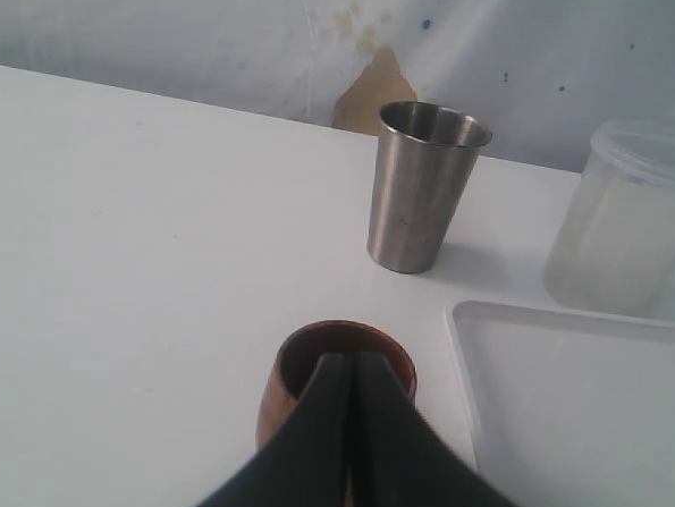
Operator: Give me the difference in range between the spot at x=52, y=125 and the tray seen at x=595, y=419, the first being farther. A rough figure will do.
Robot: By about 25cm.
